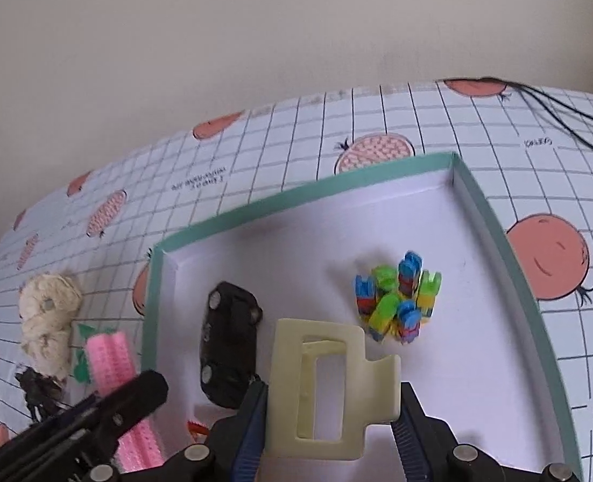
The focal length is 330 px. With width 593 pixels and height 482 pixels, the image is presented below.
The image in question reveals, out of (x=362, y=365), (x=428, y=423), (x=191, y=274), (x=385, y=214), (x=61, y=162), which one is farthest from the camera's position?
(x=61, y=162)

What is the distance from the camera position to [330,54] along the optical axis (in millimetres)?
339

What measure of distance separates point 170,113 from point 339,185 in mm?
315

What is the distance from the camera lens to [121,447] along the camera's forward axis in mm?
123

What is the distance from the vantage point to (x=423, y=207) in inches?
8.42

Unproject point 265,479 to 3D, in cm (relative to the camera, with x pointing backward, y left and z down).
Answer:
(-15.0, 2.1, 13.1)

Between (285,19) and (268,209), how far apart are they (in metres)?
0.244

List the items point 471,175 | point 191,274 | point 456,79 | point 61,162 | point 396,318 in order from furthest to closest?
point 61,162, point 456,79, point 191,274, point 471,175, point 396,318

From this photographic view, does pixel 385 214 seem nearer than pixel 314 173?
Yes

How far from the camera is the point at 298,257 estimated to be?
0.224m

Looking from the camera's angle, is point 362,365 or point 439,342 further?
point 439,342

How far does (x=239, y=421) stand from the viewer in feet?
0.276

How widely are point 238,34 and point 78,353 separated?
380 mm

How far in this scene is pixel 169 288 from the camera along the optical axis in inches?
9.50

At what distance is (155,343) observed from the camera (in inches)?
8.06

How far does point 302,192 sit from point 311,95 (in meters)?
0.177

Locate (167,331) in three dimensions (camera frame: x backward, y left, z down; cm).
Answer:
(-22.3, 9.6, 6.2)

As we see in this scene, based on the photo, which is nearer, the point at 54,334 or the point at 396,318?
the point at 396,318

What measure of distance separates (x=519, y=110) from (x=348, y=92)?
0.174 m

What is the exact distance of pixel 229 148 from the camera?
1.104 ft

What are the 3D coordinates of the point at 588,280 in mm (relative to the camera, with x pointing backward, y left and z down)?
(-148, -183, 15)

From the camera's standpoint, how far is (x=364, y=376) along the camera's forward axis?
0.345 feet

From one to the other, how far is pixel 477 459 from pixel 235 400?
0.135m
